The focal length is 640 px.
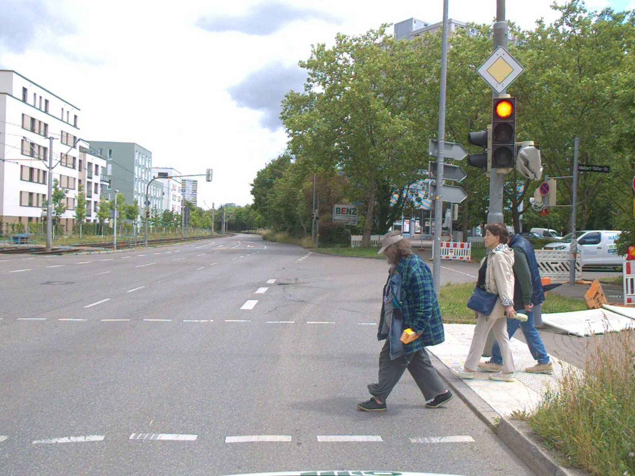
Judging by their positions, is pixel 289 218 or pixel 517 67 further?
pixel 289 218

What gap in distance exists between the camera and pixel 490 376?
6.70 m

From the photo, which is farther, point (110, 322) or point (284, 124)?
point (284, 124)

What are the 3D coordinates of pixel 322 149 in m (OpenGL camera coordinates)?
(0.37, 5.65, -42.81)

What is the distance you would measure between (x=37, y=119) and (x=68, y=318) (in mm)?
75597

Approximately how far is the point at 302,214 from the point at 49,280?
4454 cm

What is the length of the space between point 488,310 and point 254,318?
5.65 metres

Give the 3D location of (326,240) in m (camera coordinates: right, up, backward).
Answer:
(0.75, -0.16, -53.47)

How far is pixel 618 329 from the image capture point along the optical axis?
14.3 feet

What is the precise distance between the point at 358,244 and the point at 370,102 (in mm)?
12132

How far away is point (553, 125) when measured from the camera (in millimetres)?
37317

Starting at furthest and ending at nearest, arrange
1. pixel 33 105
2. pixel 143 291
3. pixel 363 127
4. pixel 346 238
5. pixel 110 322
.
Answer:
pixel 33 105, pixel 346 238, pixel 363 127, pixel 143 291, pixel 110 322

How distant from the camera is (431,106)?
42916mm

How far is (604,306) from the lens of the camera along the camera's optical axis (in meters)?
11.9

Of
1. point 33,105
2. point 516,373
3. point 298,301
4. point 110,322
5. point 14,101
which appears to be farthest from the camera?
point 33,105

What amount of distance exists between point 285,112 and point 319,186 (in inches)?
616

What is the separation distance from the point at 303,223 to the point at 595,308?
51455mm

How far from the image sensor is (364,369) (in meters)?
7.44

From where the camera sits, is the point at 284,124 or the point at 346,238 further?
the point at 346,238

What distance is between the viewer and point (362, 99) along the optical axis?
1585 inches

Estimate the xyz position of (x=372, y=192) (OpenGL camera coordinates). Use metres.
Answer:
(4.05, 3.19, -46.72)

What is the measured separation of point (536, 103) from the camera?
35.2 meters

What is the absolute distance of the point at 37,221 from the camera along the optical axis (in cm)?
7967
